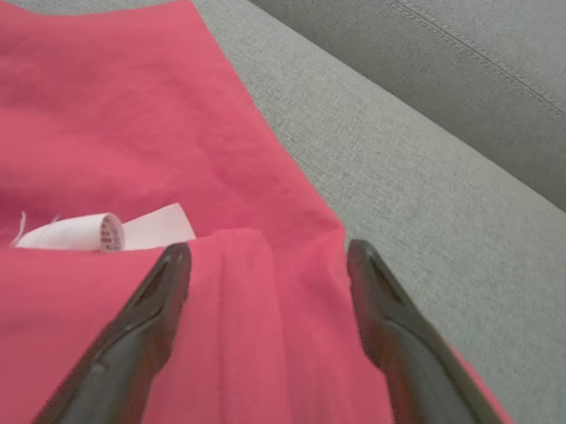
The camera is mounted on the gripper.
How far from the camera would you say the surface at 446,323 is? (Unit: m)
It's about 0.183 metres away.
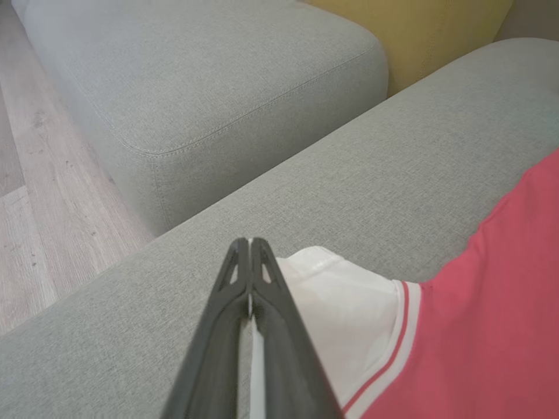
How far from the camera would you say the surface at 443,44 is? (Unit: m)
It's about 0.592 metres away.
